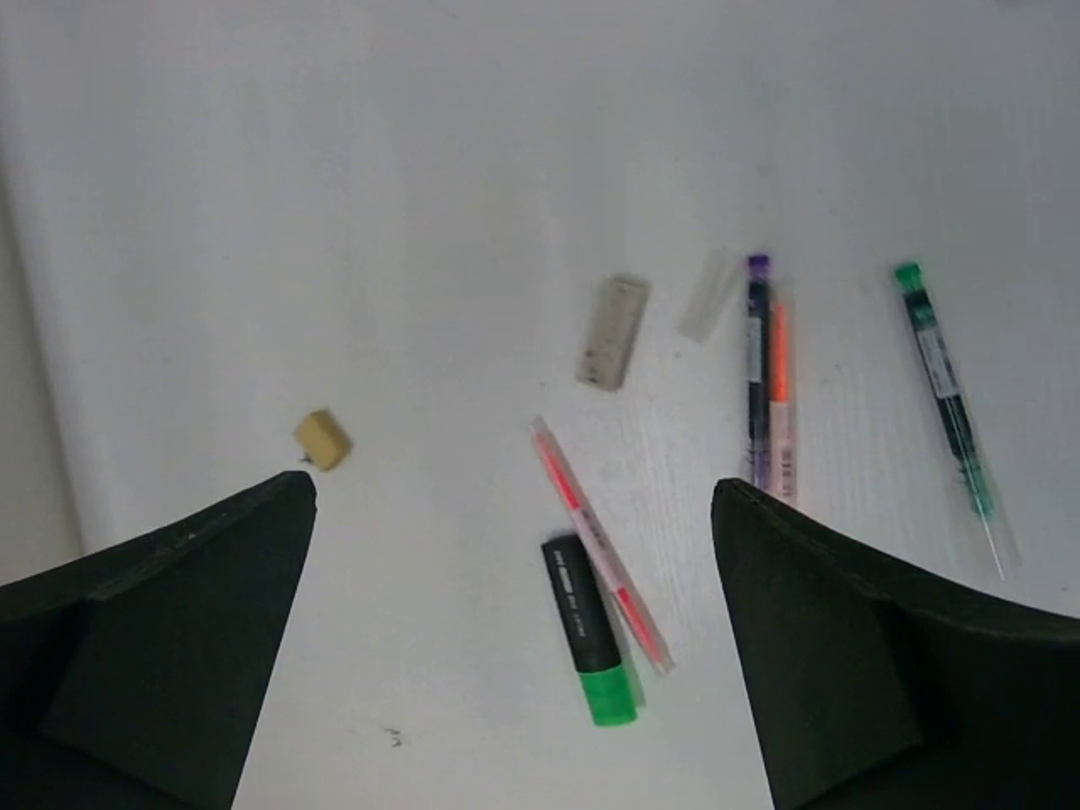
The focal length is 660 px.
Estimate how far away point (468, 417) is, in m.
0.38
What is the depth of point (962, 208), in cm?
27.0
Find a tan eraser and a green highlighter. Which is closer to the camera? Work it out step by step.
Tan eraser: at (321, 434), depth ≈ 40.9 cm
Green highlighter: at (594, 648), depth ≈ 35.2 cm
Depths: 35.2 < 40.9
Closer to the camera: green highlighter
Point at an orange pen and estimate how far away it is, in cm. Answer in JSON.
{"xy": [782, 422], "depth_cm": 30.6}
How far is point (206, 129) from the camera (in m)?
0.42
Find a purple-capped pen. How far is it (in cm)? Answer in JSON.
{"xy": [755, 262], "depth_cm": 30.0}
